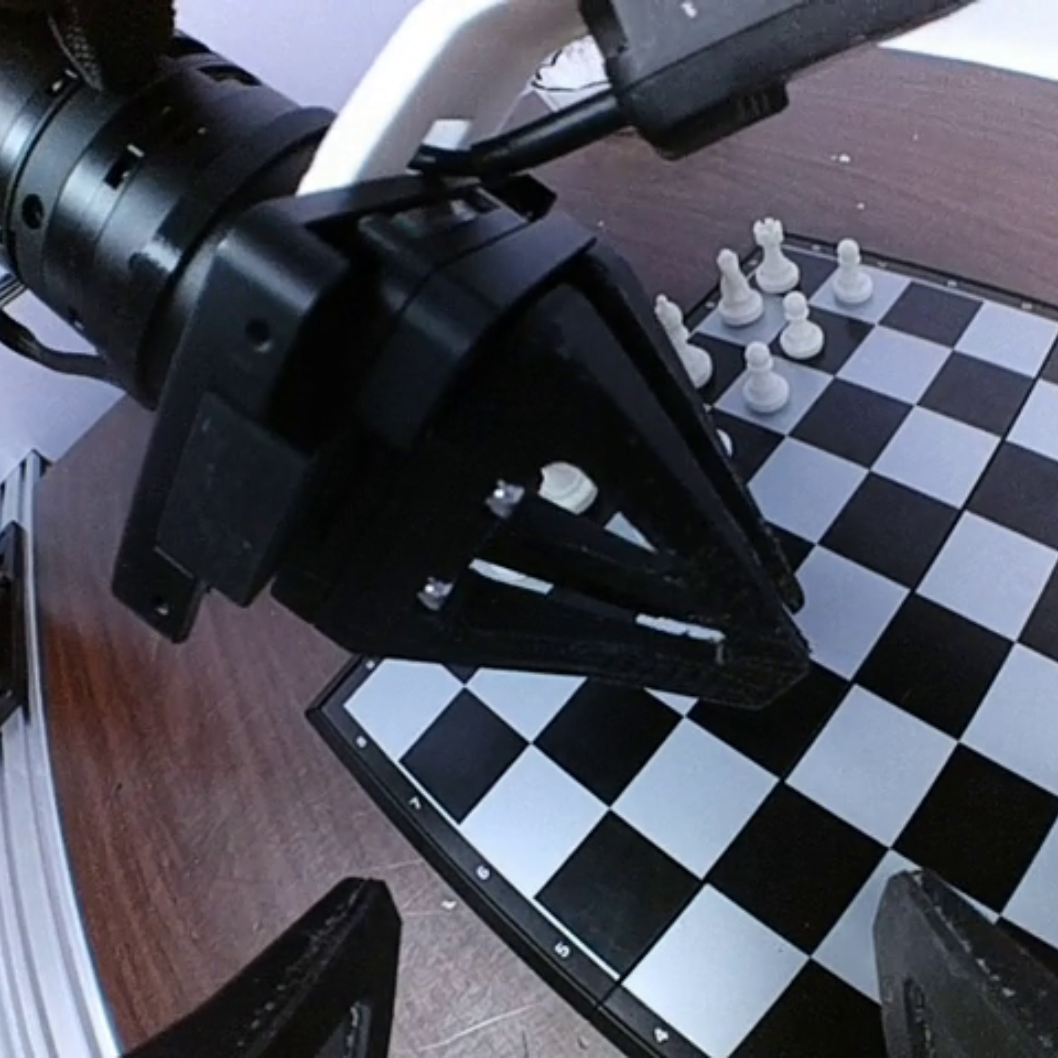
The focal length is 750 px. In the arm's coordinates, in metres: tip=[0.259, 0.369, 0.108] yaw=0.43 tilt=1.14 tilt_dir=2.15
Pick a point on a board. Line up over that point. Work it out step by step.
Board: at (1048, 523)
Spot straight below the gripper: (744, 972)
Error right in the picture ~ 0.101 m
Error up in the picture ~ 0.105 m
Picture right, in the arm's axes = (cos(yaw), sin(yaw)) = (cos(0.43), sin(0.43)) = (0.909, 0.417)
Picture up, in the arm's axes = (-sin(yaw), cos(yaw)) = (-0.417, 0.909)
Move = error right * picture right + error up * picture up = 0.101 * (0.909, 0.417) + 0.105 * (-0.417, 0.909) = (0.048, 0.138) m
Goal = tip + move = (0.259, 0.369) + (0.048, 0.138) = (0.307, 0.507) m
Length of the move = sqrt(0.048**2 + 0.138**2) = 0.146 m
Lined up before the move (within 0.02 m)? 0.146 >= 0.02, so no
